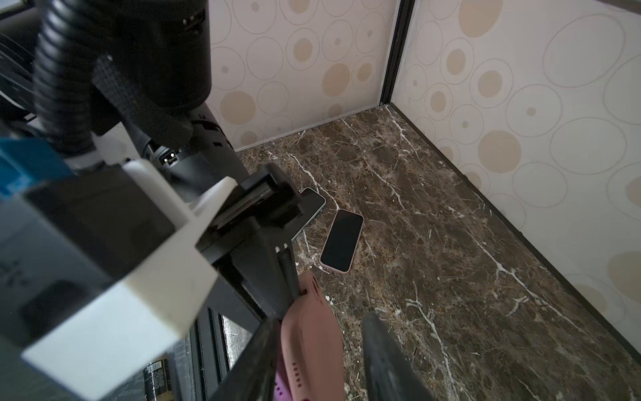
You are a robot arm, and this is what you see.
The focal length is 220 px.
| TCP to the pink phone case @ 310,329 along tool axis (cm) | 2 |
